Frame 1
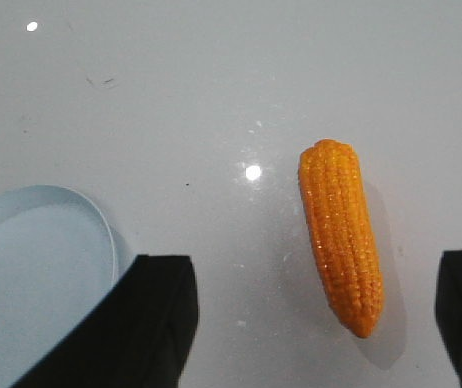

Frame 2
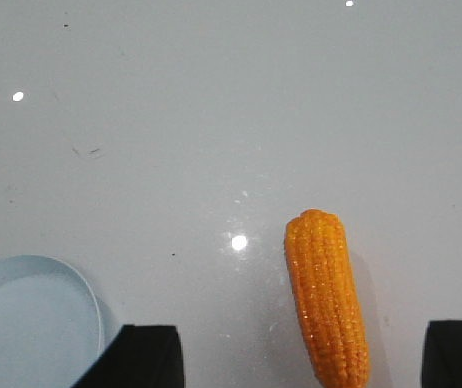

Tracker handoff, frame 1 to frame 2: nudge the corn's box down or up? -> Down
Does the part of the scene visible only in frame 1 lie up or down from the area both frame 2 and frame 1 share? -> Down
